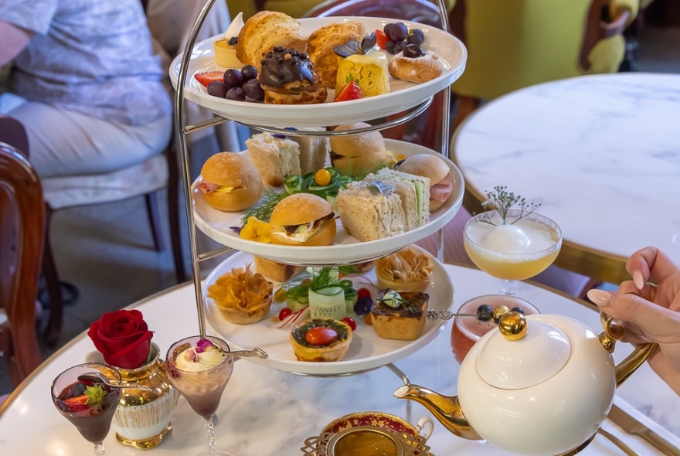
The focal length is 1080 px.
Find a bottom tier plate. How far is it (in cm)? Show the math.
Position in the image: (361, 340)
Edge pixels: (210, 326), (437, 331)
Apparent size = sqrt((437 - 210)^2 + (331 - 326)^2) = 227 px
True size ≈ 23.5 cm
Depth = focal length * true size / apparent size = 1080 * 23.5 / 227 = 111.8 cm
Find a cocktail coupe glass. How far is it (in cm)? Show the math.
Position in the image: (511, 245)
Edge pixels: (463, 242), (560, 247)
Apparent size = sqrt((560 - 463)^2 + (247 - 242)^2) = 97 px
True size ≈ 10.9 cm
Depth = focal length * true size / apparent size = 1080 * 10.9 / 97 = 121.4 cm
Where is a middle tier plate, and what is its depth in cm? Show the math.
Position in the image: (342, 239)
Edge pixels: (203, 232), (458, 209)
Apparent size = sqrt((458 - 203)^2 + (232 - 209)^2) = 256 px
True size ≈ 24.5 cm
Depth = focal length * true size / apparent size = 1080 * 24.5 / 256 = 103.4 cm
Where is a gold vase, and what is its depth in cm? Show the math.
Position in the image: (145, 405)
Edge pixels: (136, 447), (158, 345)
Apparent size = sqrt((158 - 136)^2 + (447 - 345)^2) = 104 px
True size ≈ 10.3 cm
Depth = focal length * true size / apparent size = 1080 * 10.3 / 104 = 107.0 cm
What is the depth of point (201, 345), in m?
1.038
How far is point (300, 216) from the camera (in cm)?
104.8
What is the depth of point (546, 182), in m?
1.513
